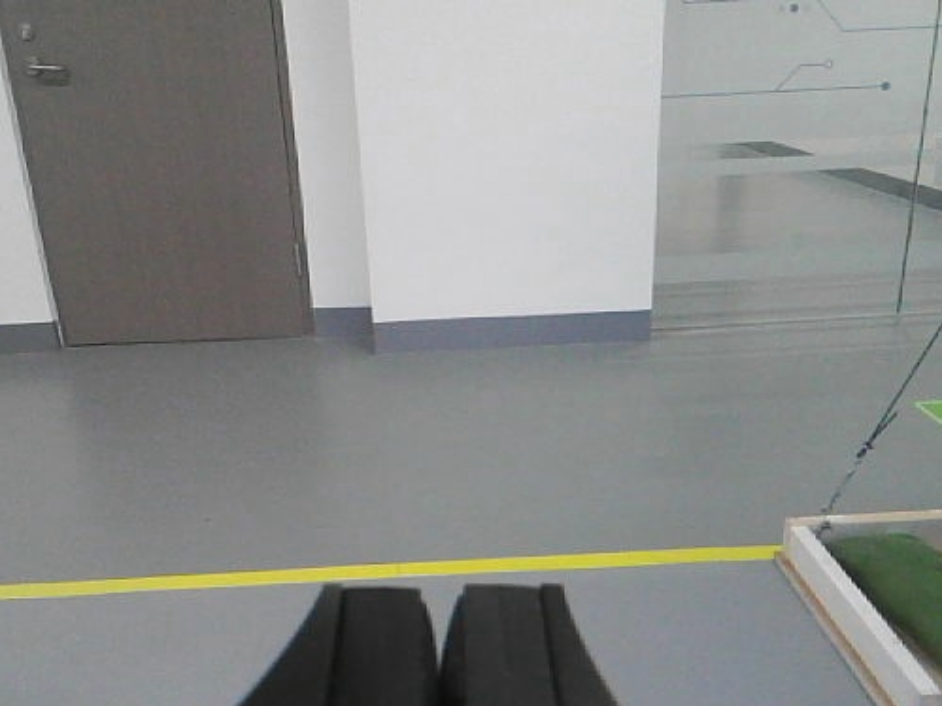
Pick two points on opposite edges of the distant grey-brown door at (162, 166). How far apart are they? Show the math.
True size: about 89.6 cm
Endpoints: (31, 180), (296, 153)
Size in pixels = sqrt((296 - 31)^2 + (180 - 153)^2) = 266 px
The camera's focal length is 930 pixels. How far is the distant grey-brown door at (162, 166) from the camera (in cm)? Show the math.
Distance from the camera = focal length * true size / size in pixels = 930 * 89.6 / 266 = 313.3 cm
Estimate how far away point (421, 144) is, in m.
2.946
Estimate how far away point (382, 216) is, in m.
3.024
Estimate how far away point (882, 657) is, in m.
1.437
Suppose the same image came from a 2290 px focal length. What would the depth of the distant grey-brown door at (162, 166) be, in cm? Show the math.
Distance from the camera = focal length * true size / size in pixels = 2290 * 89.6 / 266 = 771.4 cm
